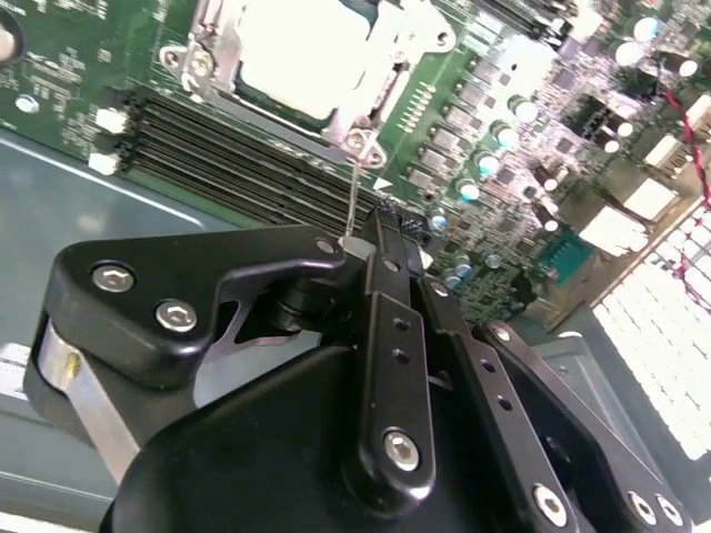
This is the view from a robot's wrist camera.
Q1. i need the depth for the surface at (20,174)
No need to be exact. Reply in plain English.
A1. The depth is 18cm.

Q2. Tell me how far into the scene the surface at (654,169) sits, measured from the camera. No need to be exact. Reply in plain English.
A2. Looks like 19cm.

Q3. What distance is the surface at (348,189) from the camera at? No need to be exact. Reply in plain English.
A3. Around 21cm.

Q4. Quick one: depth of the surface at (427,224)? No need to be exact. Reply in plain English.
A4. I'd estimate 22cm.

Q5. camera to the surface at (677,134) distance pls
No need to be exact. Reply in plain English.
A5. The camera is 18cm from the surface at (677,134).

